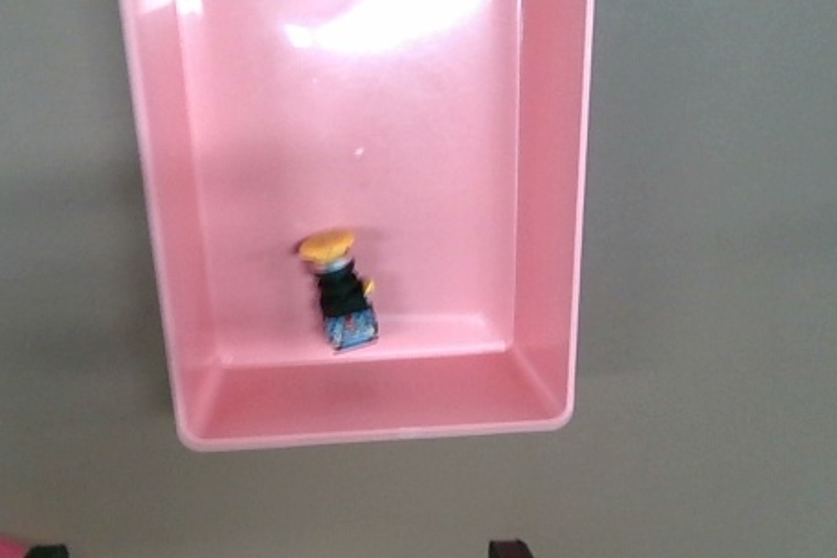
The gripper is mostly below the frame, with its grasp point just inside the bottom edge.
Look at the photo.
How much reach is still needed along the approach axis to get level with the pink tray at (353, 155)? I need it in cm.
roughly 33.2cm
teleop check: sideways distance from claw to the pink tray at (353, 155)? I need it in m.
right by 0.031m
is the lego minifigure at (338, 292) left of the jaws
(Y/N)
N
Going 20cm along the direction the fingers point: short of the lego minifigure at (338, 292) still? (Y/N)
Y
